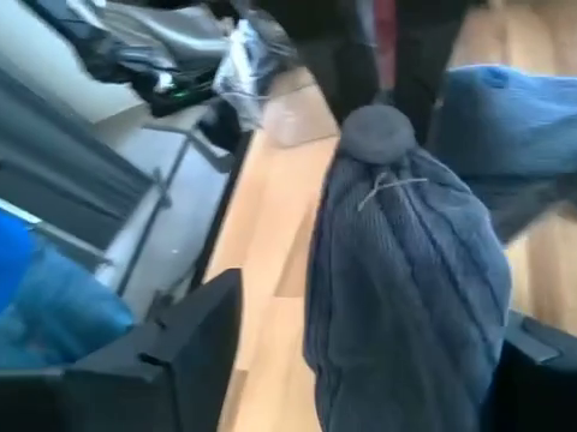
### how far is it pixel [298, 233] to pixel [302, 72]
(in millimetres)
279

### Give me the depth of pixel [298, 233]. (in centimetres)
39.8

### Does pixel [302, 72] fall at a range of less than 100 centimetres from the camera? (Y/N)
Y

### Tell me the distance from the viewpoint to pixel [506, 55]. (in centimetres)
37.6

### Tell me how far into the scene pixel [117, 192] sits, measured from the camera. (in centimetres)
224.3

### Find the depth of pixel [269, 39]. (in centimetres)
54.5

